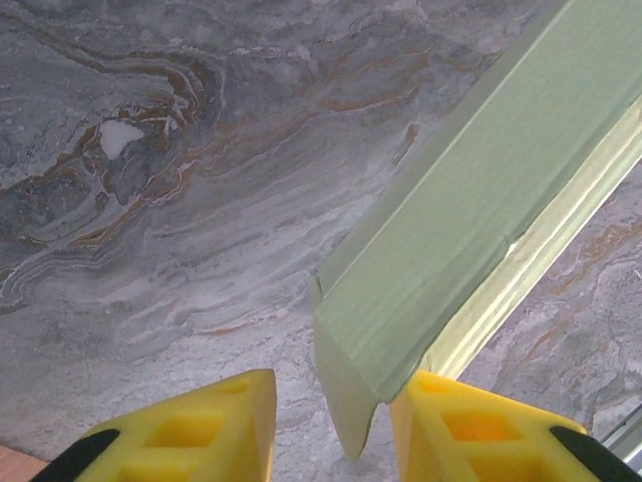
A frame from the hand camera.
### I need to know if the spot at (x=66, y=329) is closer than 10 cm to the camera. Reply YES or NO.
NO

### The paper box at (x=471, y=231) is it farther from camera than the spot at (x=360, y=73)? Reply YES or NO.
NO

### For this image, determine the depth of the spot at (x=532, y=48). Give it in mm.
Approx. 100 mm

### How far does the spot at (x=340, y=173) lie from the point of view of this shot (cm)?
Approx. 20.7 cm

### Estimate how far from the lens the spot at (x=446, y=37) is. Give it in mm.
Approx. 208 mm

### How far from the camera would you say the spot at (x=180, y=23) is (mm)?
Approx. 200 mm

